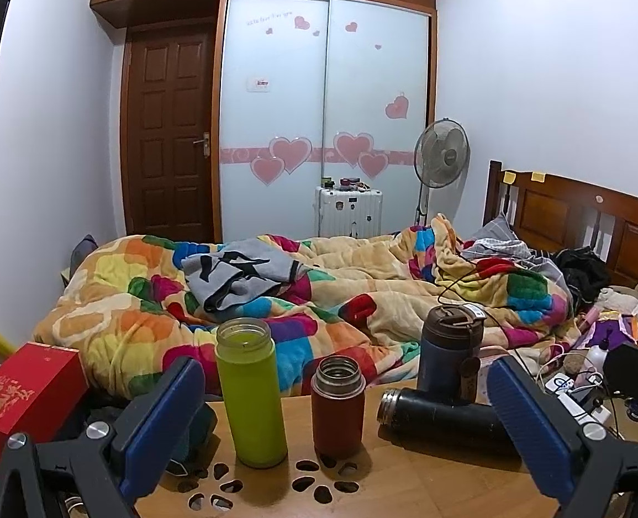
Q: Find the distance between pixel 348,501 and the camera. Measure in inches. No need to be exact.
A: Around 12 inches
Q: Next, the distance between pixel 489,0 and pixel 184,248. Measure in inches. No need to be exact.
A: Around 84 inches
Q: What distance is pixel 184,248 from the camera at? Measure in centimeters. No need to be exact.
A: Around 115 centimeters
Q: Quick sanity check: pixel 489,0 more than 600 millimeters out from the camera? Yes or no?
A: Yes
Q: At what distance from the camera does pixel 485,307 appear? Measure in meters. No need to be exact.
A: Around 0.88 meters
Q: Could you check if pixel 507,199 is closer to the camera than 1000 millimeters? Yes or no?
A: No
